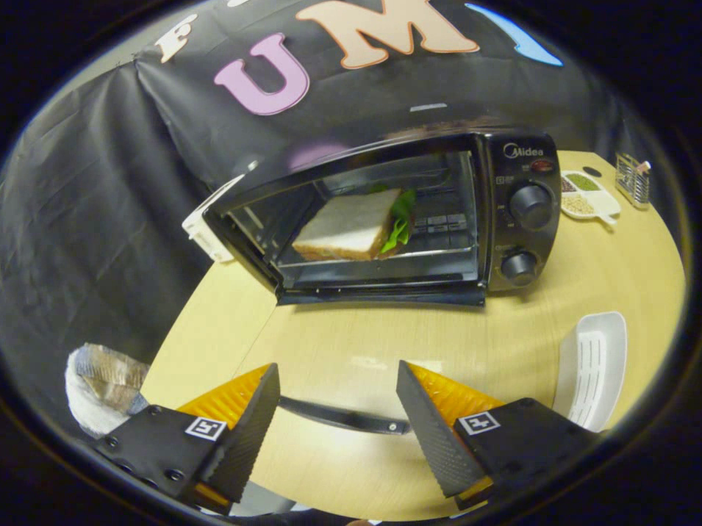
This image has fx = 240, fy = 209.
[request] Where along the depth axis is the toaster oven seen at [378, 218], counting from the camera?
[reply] Maybe 222 mm.
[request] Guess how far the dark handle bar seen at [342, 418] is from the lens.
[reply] Approximately 188 mm.
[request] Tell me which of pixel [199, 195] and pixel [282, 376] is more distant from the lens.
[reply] Pixel [199, 195] is farther.
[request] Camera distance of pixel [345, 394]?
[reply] That's 217 mm.
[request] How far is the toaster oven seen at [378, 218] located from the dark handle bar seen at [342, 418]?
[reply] That's roughly 225 mm.
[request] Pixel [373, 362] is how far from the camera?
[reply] I'd say 234 mm.
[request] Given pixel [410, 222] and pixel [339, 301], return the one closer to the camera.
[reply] That's pixel [410, 222].
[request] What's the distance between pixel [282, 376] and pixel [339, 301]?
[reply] About 132 mm.
